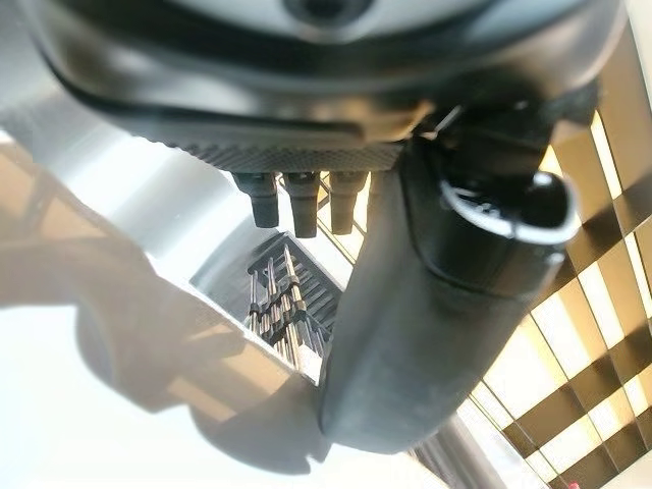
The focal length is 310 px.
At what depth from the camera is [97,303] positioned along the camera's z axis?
0.09 metres

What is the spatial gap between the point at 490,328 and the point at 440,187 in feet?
0.09

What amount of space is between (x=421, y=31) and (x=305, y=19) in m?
0.02

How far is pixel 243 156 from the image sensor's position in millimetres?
78

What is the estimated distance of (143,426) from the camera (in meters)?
0.08

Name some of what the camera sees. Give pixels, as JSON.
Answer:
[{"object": "dish rack", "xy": [284, 306]}]

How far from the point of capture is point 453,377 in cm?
6.8

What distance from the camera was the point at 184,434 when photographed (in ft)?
0.28

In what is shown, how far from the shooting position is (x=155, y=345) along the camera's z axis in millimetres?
95

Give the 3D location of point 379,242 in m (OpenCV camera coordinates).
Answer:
(0.009, -0.004, 0.064)

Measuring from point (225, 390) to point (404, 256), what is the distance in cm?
7.5

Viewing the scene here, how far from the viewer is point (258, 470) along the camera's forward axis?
3.51 inches

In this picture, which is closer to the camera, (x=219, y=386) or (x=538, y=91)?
(x=538, y=91)

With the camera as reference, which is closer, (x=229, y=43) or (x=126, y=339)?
(x=229, y=43)

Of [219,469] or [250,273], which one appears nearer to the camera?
[219,469]

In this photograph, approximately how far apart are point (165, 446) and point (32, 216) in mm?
85

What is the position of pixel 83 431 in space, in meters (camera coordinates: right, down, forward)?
(-0.057, 0.039, 0.071)

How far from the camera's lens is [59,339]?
0.266 feet
